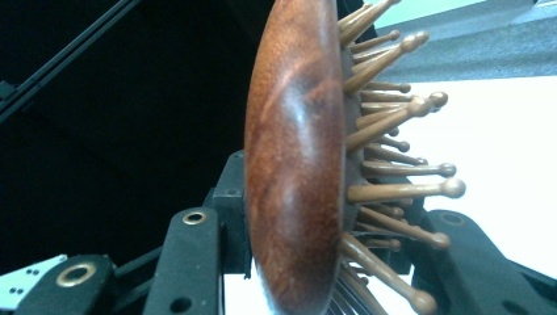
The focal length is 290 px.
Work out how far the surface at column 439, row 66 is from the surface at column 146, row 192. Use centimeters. Approx. 150.5 cm.
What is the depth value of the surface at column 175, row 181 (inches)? Approx. 50.0 in.
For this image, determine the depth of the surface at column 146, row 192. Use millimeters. Approx. 1209 mm.
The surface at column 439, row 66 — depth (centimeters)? Approx. 141.6 cm.
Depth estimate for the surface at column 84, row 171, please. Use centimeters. Approx. 105.3 cm.
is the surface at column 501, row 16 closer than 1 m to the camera No.
